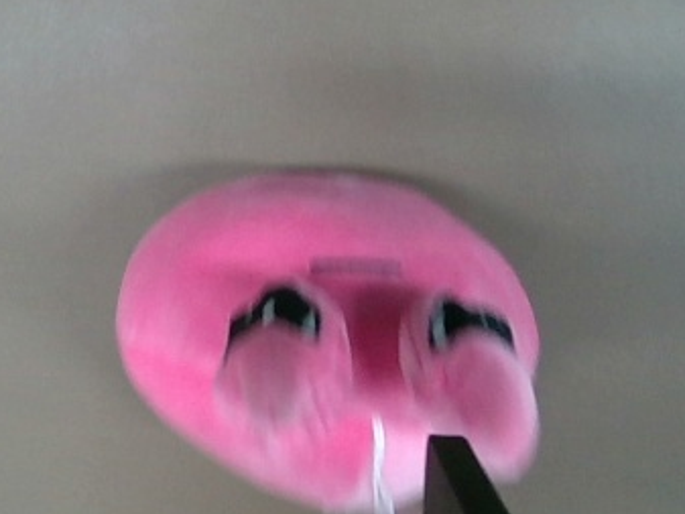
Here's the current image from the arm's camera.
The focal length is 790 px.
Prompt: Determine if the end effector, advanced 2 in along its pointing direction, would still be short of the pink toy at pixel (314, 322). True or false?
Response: true

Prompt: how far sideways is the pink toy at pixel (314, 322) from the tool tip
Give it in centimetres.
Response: Looks like 3.5 cm right.

